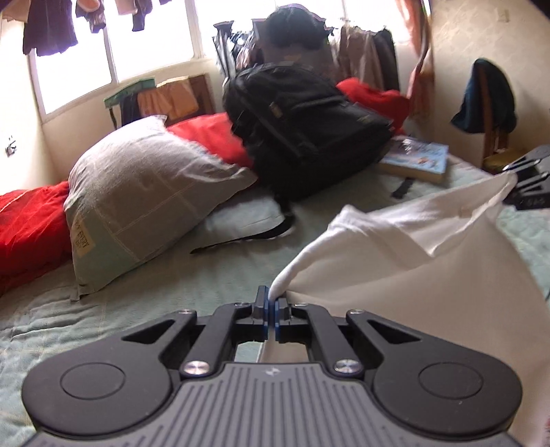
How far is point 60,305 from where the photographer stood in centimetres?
38.3

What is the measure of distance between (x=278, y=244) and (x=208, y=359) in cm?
38.5

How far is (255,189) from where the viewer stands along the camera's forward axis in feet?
2.09

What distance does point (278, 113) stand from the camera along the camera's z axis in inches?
19.15

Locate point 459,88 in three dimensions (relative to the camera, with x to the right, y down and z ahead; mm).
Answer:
(1264, -967, 1180)

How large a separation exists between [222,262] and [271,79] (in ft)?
1.47

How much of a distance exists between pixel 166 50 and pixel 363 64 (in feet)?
5.34

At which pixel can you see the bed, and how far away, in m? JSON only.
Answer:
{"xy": [171, 285], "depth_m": 0.405}

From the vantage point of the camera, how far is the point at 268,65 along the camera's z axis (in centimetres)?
59.9

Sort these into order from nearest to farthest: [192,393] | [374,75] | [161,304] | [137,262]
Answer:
[192,393] < [161,304] < [137,262] < [374,75]

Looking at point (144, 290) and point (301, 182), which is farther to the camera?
point (301, 182)

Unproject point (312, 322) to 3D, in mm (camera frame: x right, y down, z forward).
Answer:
(15, 33, 90)

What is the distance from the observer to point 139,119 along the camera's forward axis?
1.37m

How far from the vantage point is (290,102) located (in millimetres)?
500

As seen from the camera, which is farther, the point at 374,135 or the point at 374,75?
the point at 374,75

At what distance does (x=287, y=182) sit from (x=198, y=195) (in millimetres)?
181

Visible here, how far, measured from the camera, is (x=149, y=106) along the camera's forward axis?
134.3 cm

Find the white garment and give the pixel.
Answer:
[412, 261]

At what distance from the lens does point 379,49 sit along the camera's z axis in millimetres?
1397
